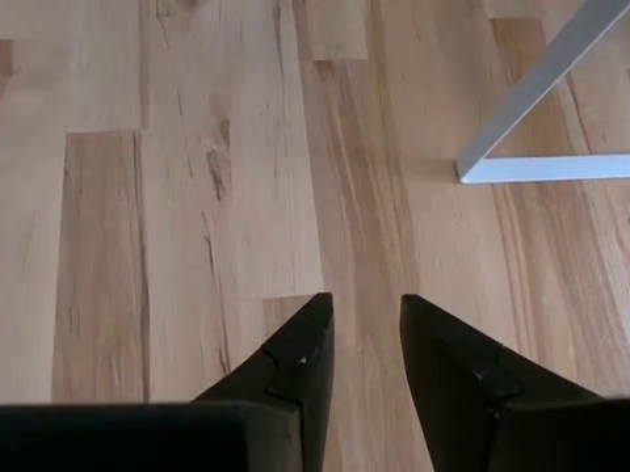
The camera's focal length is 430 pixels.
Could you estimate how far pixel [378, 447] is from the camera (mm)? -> 205mm.
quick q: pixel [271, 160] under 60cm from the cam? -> Yes.
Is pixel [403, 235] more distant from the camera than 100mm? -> Yes.
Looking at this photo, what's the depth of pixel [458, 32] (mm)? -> 280mm.
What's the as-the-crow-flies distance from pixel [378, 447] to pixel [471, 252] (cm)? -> 11.5cm.
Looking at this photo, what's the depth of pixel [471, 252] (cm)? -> 23.6cm.
